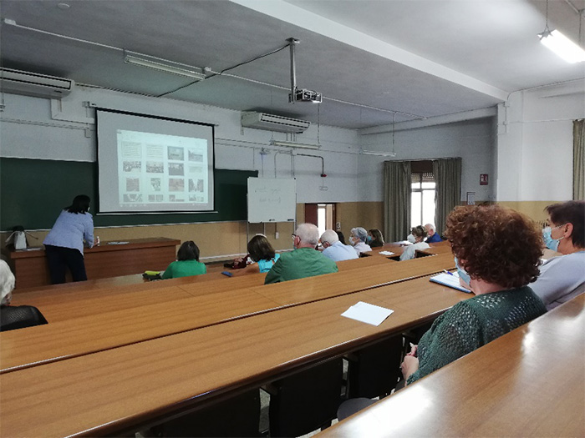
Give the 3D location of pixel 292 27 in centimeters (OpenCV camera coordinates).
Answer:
(0, -197, 372)

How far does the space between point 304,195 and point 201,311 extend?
744cm

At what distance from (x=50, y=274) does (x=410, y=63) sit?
5.62 metres

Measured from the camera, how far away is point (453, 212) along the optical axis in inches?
53.7

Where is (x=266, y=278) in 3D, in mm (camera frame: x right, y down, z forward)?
(-180, 406, 2475)

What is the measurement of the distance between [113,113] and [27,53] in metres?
1.49

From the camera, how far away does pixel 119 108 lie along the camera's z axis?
6152 millimetres

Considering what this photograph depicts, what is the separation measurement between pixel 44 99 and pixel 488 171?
27.3 feet

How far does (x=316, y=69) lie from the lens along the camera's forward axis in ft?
16.6

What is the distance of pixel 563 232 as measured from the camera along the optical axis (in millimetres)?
2037

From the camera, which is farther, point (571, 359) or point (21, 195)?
point (21, 195)

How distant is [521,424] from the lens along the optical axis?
0.63 meters

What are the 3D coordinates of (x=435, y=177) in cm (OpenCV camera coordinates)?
(338, -98, 852)

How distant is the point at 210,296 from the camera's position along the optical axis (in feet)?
6.01

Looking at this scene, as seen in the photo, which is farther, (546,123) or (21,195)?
(546,123)

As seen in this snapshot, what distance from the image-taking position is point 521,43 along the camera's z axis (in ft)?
14.7

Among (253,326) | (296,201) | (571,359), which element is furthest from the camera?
(296,201)

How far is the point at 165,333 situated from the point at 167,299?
826 mm

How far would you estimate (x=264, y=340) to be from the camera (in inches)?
49.4

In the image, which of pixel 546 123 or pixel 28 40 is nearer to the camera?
pixel 28 40

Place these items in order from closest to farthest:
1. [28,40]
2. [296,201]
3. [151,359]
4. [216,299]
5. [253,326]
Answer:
[151,359] → [253,326] → [216,299] → [28,40] → [296,201]

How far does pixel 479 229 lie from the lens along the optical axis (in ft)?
3.99

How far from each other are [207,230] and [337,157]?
411cm
